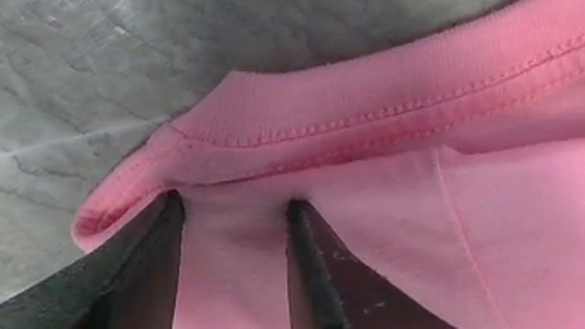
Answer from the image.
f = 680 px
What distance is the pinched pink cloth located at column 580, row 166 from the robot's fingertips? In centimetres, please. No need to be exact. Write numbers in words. Eight centimetres.
